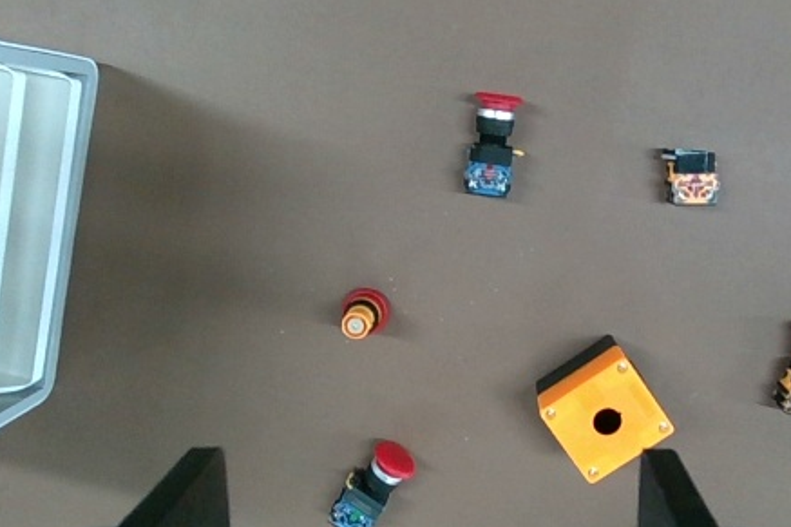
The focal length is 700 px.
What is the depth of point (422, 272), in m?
0.575
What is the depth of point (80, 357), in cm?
58.4
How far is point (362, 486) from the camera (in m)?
0.581
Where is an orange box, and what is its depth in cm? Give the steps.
Location: (601, 413)
Edges: (567, 363), (632, 459)
Apparent span = sqrt((632 - 567)**2 + (459 - 363)**2) = 116 px
Real span ~ 8.8 cm
Distance = focal length * real span / apparent span = 700 * 8.8 / 116 = 53.1 cm
